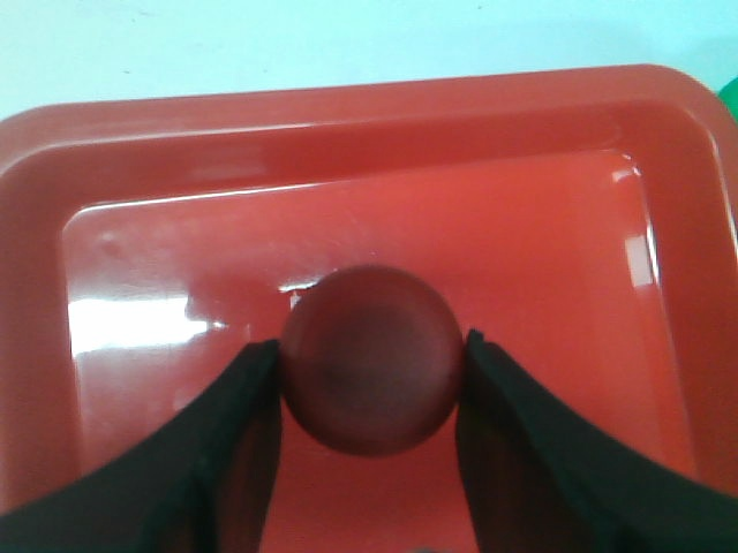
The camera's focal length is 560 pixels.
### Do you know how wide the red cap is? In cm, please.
That'd be about 3.7 cm.

